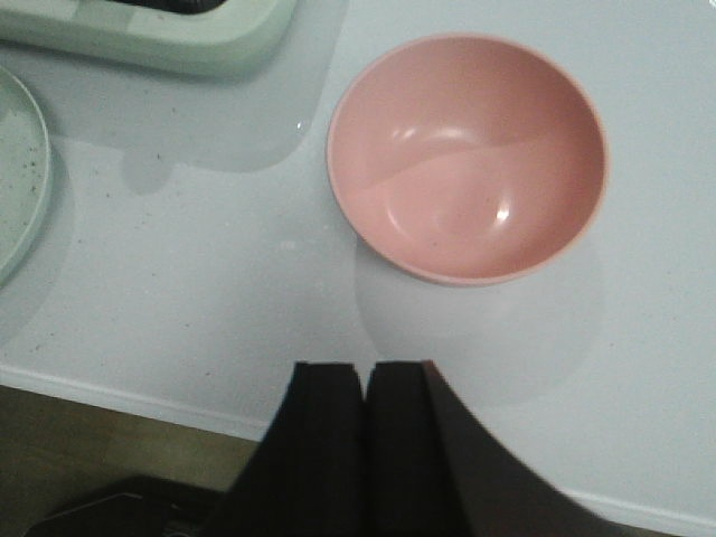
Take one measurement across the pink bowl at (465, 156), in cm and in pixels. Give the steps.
True span ≈ 13.1 cm
Edges: (356, 231), (576, 85)
Span in pixels = √((576 − 356)² + (231 − 85)²) = 264 px
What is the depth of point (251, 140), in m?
0.34
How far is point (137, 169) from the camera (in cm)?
32.9
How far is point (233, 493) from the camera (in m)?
0.07
